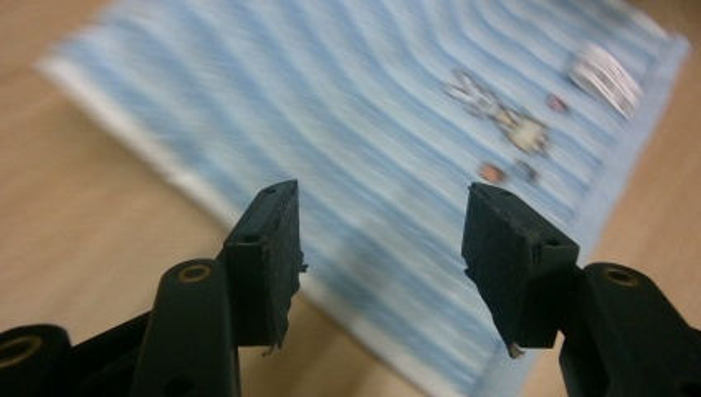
depth from camera for the point at <285, 286>
Report lengths in centimetres. Approx. 8.3 centimeters
For this image, determine the depth of the point at <693, 176>. Report lengths in centimetres. Approx. 18.9 centimeters
Give me the direct distance from the point at <543, 336> to the point at <285, 286>. Report lengths in centimetres. Approx. 5.7 centimeters
